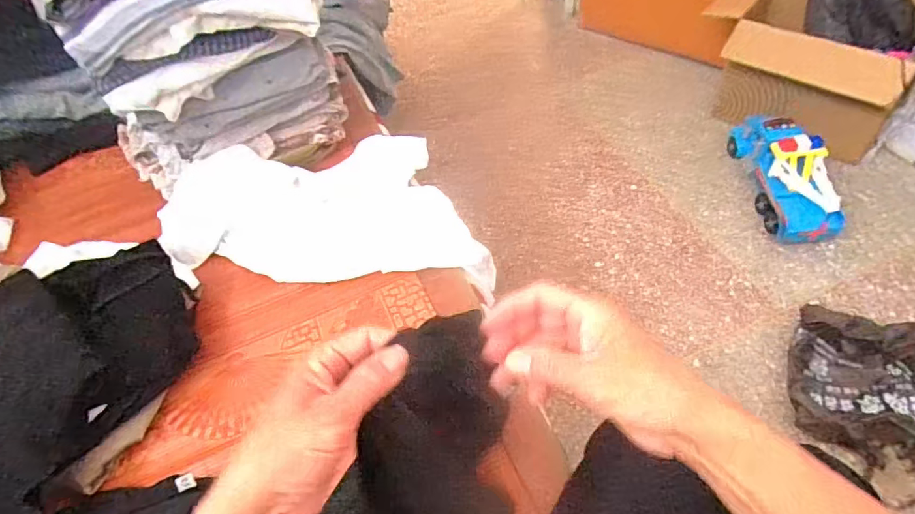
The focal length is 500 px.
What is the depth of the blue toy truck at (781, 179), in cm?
109.2
